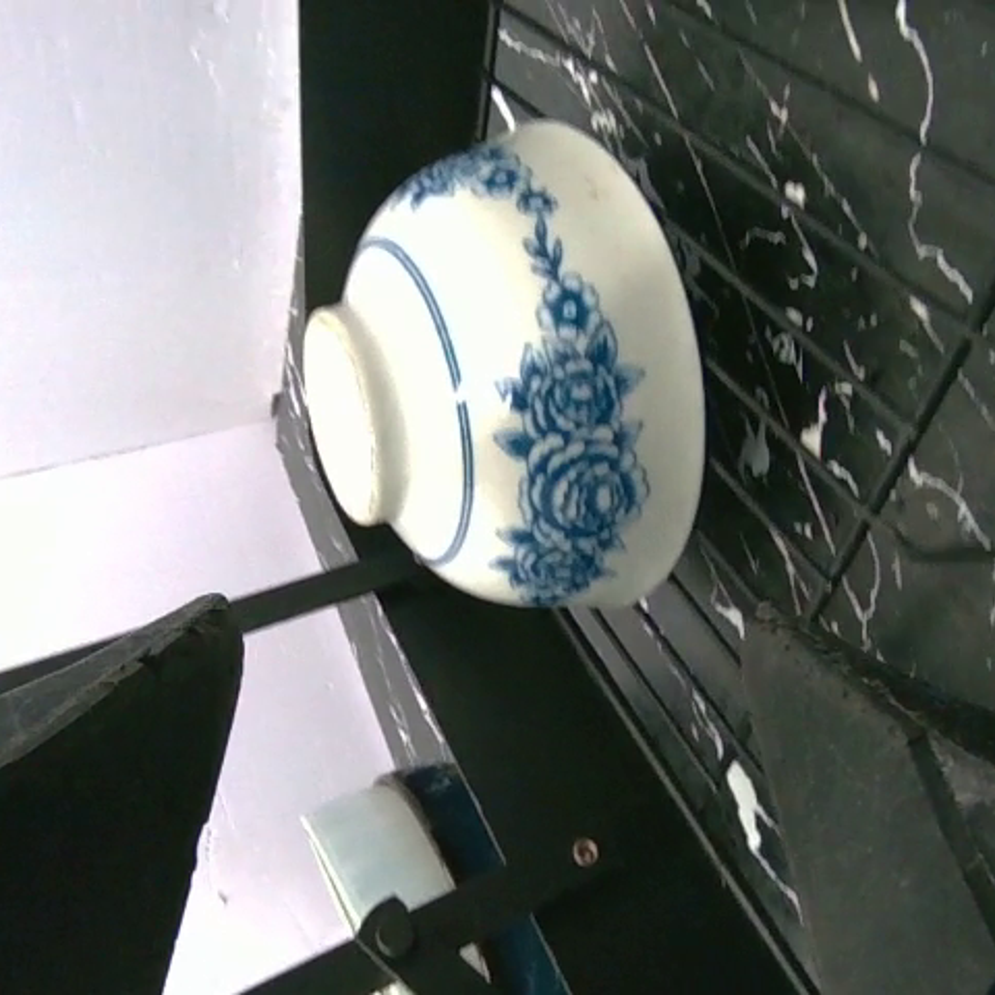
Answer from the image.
Under 7 centimeters from my fingertips to the bowl located at (498, 357)? (Y/N)
Y
